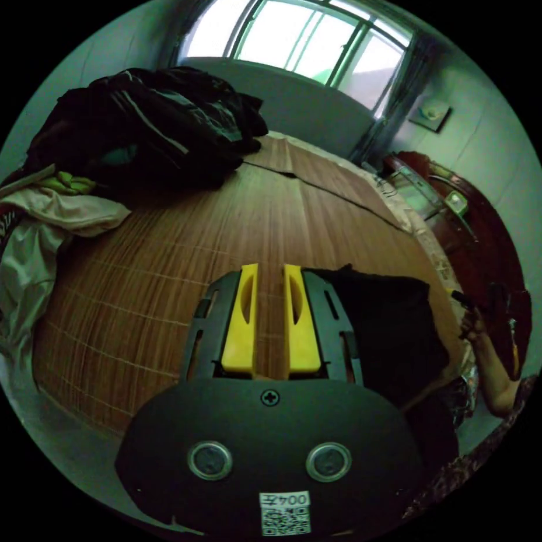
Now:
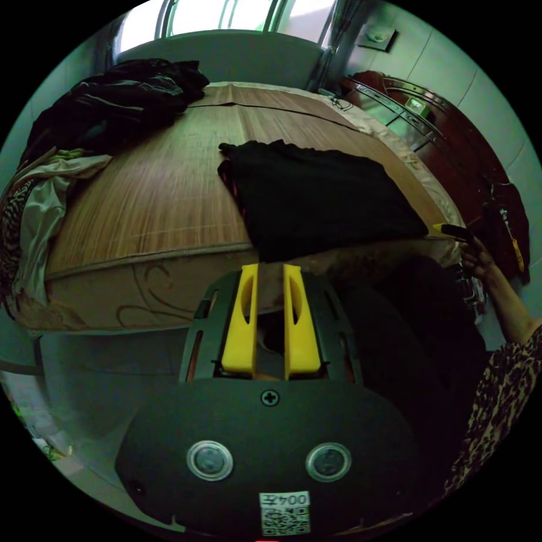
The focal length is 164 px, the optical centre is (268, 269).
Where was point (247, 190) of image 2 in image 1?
hidden
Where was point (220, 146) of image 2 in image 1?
hidden
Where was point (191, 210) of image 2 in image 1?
hidden
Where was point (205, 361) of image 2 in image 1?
on the gripper
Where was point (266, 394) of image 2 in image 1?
on the gripper
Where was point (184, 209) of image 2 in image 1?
hidden
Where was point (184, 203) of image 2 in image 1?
hidden
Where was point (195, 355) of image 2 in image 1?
on the gripper
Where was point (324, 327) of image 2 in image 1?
on the gripper
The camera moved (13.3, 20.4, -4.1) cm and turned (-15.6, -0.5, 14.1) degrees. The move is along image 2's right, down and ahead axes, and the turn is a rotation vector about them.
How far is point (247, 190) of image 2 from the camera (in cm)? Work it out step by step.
Match in image 1: hidden, so can't triangulate
Depth by eye ≈ 24.3 cm
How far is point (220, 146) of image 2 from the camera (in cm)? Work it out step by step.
Match in image 1: hidden, so can't triangulate
Depth by eye ≈ 29.7 cm
